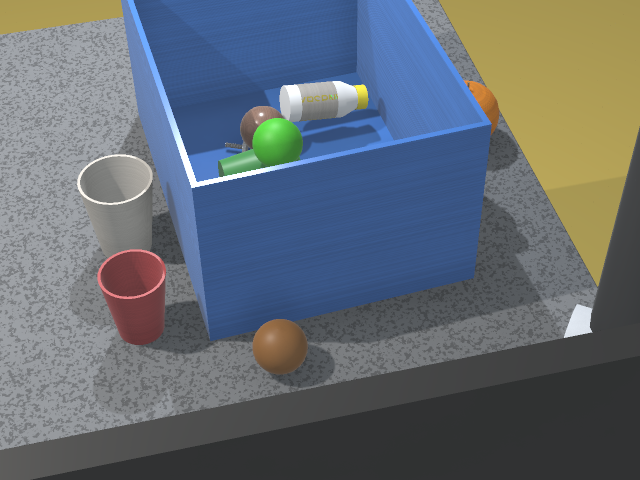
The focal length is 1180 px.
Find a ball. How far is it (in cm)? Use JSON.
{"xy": [277, 142], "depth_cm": 129.7}
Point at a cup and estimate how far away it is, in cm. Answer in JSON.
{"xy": [134, 280], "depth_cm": 124.9}
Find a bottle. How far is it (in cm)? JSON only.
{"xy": [321, 100], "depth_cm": 142.5}
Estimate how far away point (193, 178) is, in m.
1.101
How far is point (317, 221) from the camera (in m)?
1.172
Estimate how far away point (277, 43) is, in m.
1.501
